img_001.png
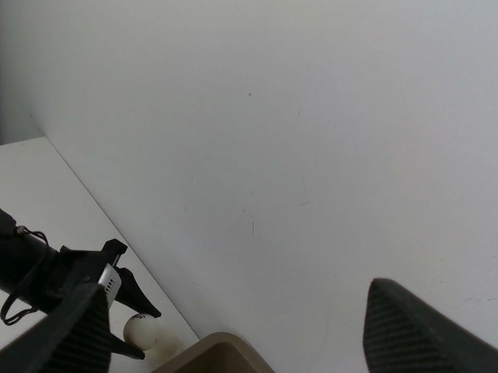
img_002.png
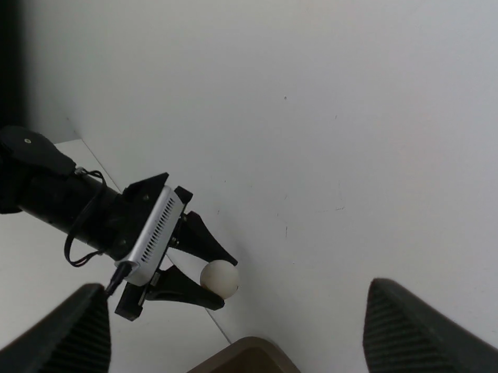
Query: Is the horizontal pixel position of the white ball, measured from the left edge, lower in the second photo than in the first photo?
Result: No.
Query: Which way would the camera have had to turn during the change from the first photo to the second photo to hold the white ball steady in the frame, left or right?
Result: Right.
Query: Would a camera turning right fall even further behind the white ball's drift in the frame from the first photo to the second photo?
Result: No.
